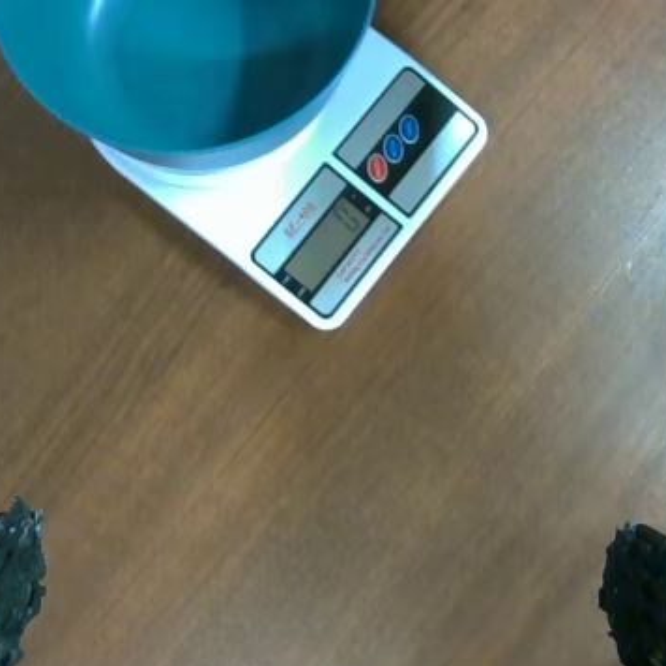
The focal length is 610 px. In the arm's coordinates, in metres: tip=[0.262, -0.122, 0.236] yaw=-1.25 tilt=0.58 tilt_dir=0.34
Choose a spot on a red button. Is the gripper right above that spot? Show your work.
Red button: pixel (376, 167)
Spot straight below the gripper: (336, 452)
Error right in the picture ≈ 0.021 m
Error up in the picture ≈ 0.156 m
Picture right, in the arm's axes = (cos(yaw), sin(yaw)) = (cos(-1.25), sin(-1.25)) = (0.315, -0.949)
Picture up, in the arm's axes = (-sin(yaw), cos(yaw)) = (0.949, 0.315)
Move = error right * picture right + error up * picture up = 0.021 * (0.315, -0.949) + 0.156 * (0.949, 0.315) = (0.155, 0.029) m
Target = tip + move = (0.262, -0.122) + (0.155, 0.029) = (0.417, -0.093) m
Length of the move = sqrt(0.155^2 + 0.029^2) = 0.158 m
Lined up (within 0.02 m)? 0.158 >= 0.02, so no
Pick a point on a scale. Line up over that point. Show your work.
Scale: pixel (315, 212)
Spot straight below the gripper: (336, 452)
Error right in the picture ≈ -0.013 m
Error up in the picture ≈ 0.130 m
Picture right, in the arm's axes = (cos(yaw), sin(yaw)) = (cos(-1.25), sin(-1.25)) = (0.315, -0.949)
Picture up, in the arm's axes = (-sin(yaw), cos(yaw)) = (0.949, 0.315)
Move = error right * picture right + error up * picture up = -0.013 * (0.315, -0.949) + 0.130 * (0.949, 0.315) = (0.119, 0.053) m
Target = tip + move = (0.262, -0.122) + (0.119, 0.053) = (0.381, -0.069) m
Length of the move = sqrt(0.119^2 + 0.053^2) = 0.130 m
Lined up before moving (within 0.02 m)? 0.130 >= 0.02, so no
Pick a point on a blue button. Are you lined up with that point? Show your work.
Blue button: pixel (410, 128)
Spot straight below the gripper: (336, 452)
Error right in the picture ≈ 0.040 m
Error up in the picture ≈ 0.180 m
Picture right, in the arm's axes = (cos(yaw), sin(yaw)) = (cos(-1.25), sin(-1.25)) = (0.315, -0.949)
Picture up, in the arm's axes = (-sin(yaw), cos(yaw)) = (0.949, 0.315)
Move = error right * picture right + error up * picture up = 0.040 * (0.315, -0.949) + 0.180 * (0.949, 0.315) = (0.183, 0.019) m
Target = tip + move = (0.262, -0.122) + (0.183, 0.019) = (0.445, -0.103) m
Length of the move = sqrt(0.183^2 + 0.019^2) = 0.184 m
Lined up (within 0.02 m)? 0.184 >= 0.02, so no
